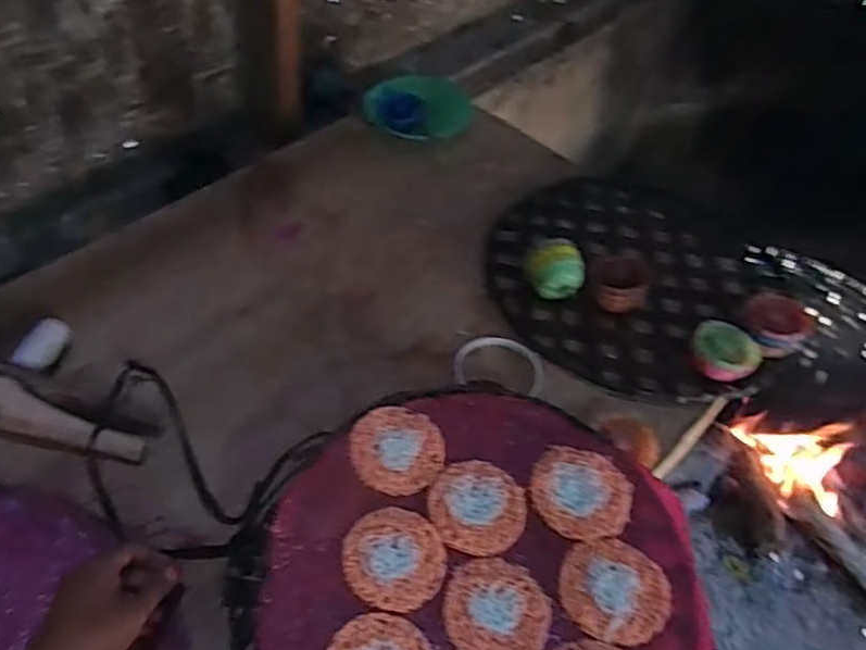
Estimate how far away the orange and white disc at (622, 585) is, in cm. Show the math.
Endpoints: (558, 592), (672, 592)
Physical size ≈ 8.9 cm
Apparent size = 672 - 558 = 114 px
Focal length ≈ 630 px
Depth = focal length * physical size / apparent size = 630 * 8.9 / 114 = 49.2 cm
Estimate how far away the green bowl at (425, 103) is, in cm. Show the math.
Endpoints: (362, 107), (473, 107)
Physical size ≈ 16.7 cm
Apparent size = 473 - 362 = 111 px
Depth = focal length * physical size / apparent size = 630 * 16.7 / 111 = 94.8 cm
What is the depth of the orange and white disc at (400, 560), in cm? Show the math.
Endpoints: (340, 559), (447, 559)
Physical size ≈ 8.6 cm
Apparent size = 447 - 340 = 107 px
Depth = focal length * physical size / apparent size = 630 * 8.6 / 107 = 50.6 cm
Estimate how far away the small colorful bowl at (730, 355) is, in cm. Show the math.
Endpoints: (690, 350), (761, 350)
Physical size ≈ 7.6 cm
Apparent size = 761 - 690 = 71 px
Depth = focal length * physical size / apparent size = 630 * 7.6 / 71 = 67.4 cm
